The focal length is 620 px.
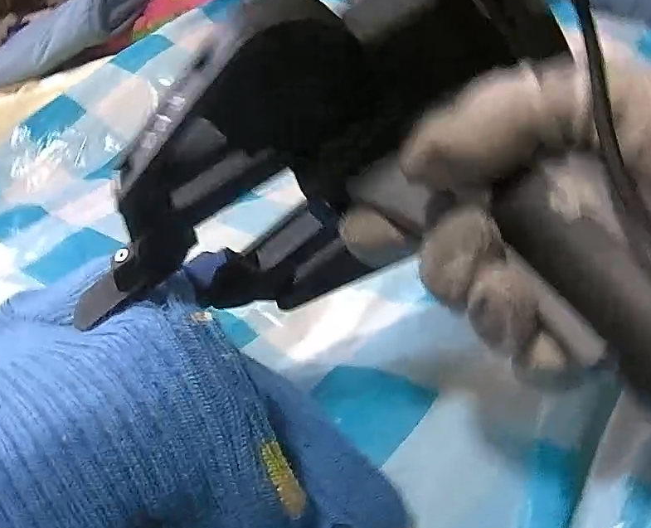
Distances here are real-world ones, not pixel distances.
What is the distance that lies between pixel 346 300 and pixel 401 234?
14.8cm

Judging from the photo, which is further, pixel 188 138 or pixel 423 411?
pixel 423 411

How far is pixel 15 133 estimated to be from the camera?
508mm

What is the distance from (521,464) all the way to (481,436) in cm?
2.0

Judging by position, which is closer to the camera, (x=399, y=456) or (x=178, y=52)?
(x=399, y=456)

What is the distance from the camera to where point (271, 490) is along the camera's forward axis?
0.157m

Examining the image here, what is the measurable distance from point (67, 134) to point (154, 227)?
0.382 meters

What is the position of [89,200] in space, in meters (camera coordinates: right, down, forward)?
(-0.171, -0.052, 0.433)

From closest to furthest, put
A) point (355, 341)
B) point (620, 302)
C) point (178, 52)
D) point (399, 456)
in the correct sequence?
point (620, 302)
point (399, 456)
point (355, 341)
point (178, 52)

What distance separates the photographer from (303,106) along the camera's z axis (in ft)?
0.533

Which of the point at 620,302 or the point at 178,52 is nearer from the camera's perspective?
the point at 620,302

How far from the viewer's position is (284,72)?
0.505ft

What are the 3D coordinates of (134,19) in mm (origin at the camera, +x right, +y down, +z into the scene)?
(-239, -337, 756)

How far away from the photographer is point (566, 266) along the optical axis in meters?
0.130

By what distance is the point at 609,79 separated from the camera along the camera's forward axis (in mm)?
134

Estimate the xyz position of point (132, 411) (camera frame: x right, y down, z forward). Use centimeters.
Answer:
(-5.0, 3.7, 15.0)

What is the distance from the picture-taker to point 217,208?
0.182 metres

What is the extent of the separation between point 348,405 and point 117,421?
0.357ft

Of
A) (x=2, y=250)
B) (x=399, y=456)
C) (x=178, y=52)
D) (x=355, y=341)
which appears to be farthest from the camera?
(x=178, y=52)

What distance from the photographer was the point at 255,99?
0.158m

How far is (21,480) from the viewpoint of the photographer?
0.432 ft

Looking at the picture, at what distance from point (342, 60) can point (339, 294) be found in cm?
17.9

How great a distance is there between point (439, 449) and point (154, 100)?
0.430m
